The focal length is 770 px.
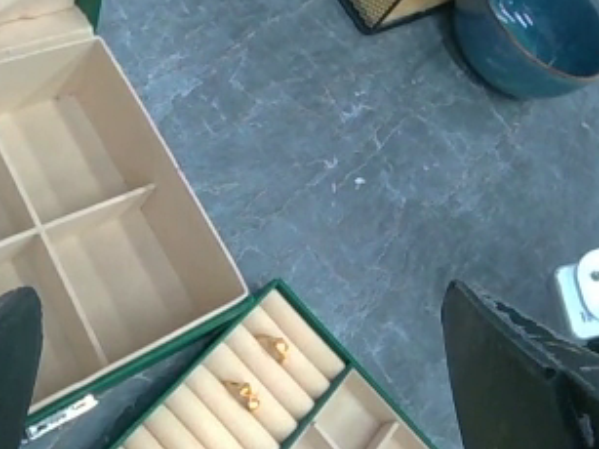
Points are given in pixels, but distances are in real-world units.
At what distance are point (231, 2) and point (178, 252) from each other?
21.7 cm

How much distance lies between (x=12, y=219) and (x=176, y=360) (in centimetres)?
11.7

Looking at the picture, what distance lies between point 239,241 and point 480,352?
35.3 cm

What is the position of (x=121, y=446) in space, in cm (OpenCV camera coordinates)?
(-8.8, 10.9, 37.5)

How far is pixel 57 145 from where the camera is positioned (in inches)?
17.10

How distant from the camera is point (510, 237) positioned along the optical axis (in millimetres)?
590

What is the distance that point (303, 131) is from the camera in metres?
0.535

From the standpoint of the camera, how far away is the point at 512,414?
0.113 m

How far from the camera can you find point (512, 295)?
566 mm

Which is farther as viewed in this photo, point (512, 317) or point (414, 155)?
point (414, 155)

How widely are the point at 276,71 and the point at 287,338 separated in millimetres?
204

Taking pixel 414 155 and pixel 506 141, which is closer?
pixel 414 155

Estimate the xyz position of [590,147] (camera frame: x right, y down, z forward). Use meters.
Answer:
(0.253, -0.068, 0.685)

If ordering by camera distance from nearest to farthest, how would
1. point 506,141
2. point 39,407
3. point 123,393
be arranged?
point 39,407 → point 123,393 → point 506,141

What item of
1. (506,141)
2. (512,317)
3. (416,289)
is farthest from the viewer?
(506,141)

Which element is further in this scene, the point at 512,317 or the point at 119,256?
the point at 119,256

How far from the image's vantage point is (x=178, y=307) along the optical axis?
430mm

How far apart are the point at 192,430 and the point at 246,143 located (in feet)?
0.645

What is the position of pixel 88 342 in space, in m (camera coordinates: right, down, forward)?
(-0.104, 0.058, 0.371)

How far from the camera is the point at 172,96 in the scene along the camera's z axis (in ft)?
1.618

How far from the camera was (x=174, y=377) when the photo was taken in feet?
1.367

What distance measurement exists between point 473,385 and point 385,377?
0.361 meters

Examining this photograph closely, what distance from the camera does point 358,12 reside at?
59.9 cm
